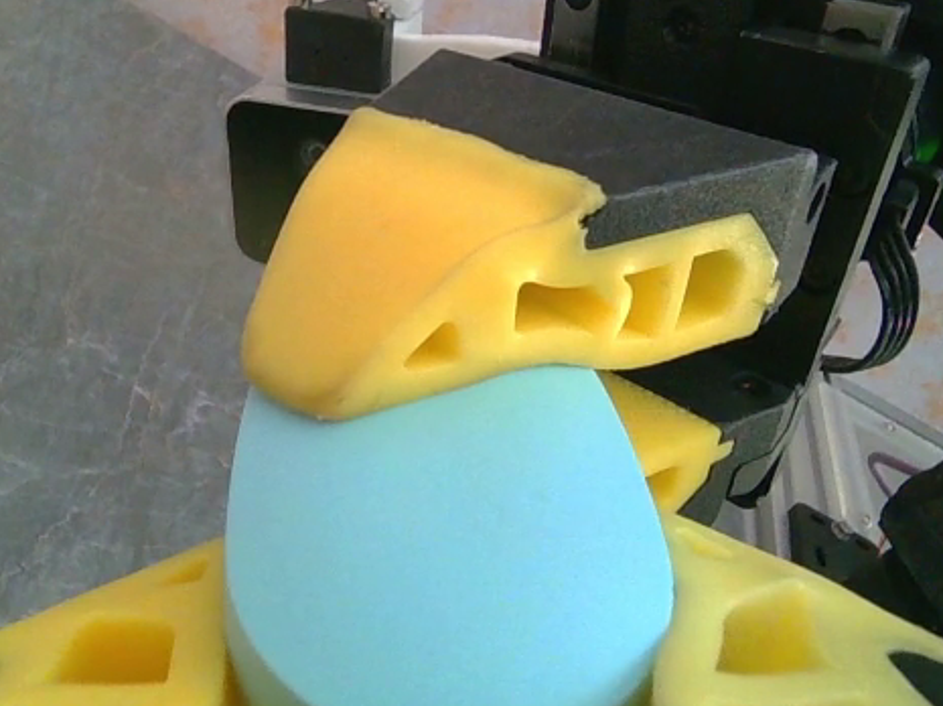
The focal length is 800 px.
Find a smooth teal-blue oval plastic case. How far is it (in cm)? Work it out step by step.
Position in the image: (449, 575)
Opposite edges: (226, 559), (668, 559)
Apparent span = 668 − 226 = 442 px
Real span ≈ 3.8 cm
Depth = focal length × real span ÷ apparent span = 800 × 3.8 ÷ 442 = 6.9 cm
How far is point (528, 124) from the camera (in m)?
0.098
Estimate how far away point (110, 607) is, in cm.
7.2
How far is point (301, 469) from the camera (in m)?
0.073
